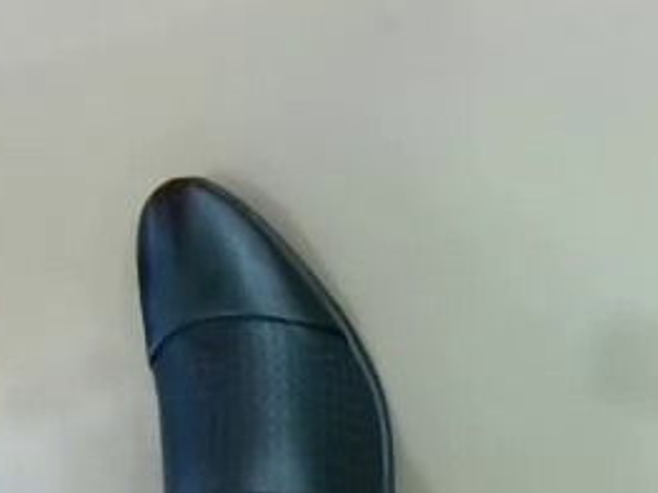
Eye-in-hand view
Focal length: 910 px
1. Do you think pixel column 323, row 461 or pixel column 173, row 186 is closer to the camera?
pixel column 323, row 461
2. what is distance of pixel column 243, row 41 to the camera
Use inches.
15.9 inches
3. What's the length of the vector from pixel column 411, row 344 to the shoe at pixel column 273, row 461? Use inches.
3.1 inches
